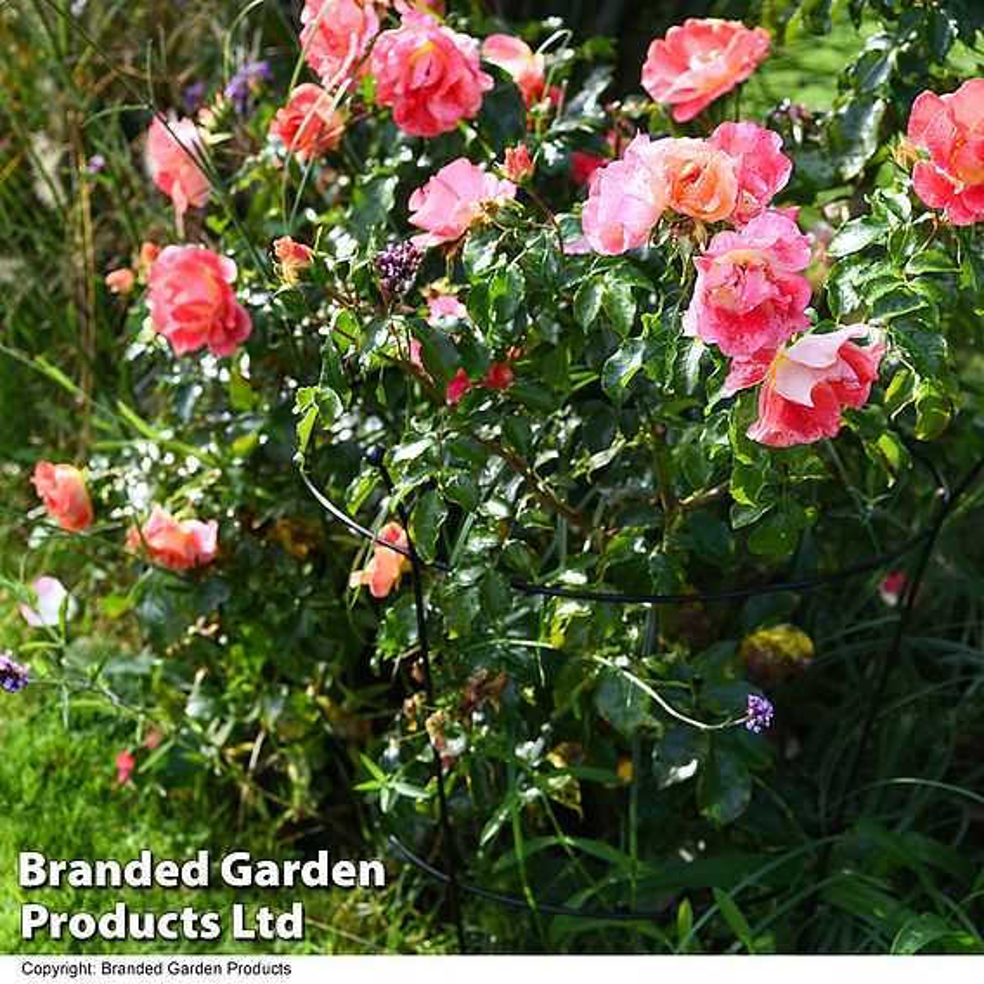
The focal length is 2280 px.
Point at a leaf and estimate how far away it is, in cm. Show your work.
Position in the image: (854, 134)
Edges: (841, 175), (868, 96)
Apparent size = √((868 − 841)² + (175 − 96)²) = 83 px
Real size ≈ 5.6 cm
Distance = focal length × real size / apparent size = 2280 × 5.6 / 83 = 153.8 cm
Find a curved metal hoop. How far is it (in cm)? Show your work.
Position in the image: (645, 596)
Edges: (323, 508), (925, 539)
Apparent size = √((925 − 323)² + (539 − 508)²) = 603 px
Real size ≈ 36.9 cm
Distance = focal length × real size / apparent size = 2280 × 36.9 / 603 = 139.5 cm
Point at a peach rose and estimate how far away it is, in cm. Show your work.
Position in the image: (813, 387)
Edges: (750, 437), (879, 342)
Apparent size = √((879 − 750)² + (437 − 342)²) = 160 px
Real size ≈ 8.5 cm
Distance = focal length × real size / apparent size = 2280 × 8.5 / 160 = 121.1 cm
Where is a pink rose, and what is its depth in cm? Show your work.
Position in the image: (752, 288)
Edges: (725, 354), (785, 217)
Apparent size = √((785 − 725)² + (354 − 217)²) = 150 px
Real size ≈ 7.9 cm
Distance = focal length × real size / apparent size = 2280 × 7.9 / 150 = 120.1 cm
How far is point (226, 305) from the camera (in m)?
1.551
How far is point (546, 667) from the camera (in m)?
1.468
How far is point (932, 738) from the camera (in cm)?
173.2
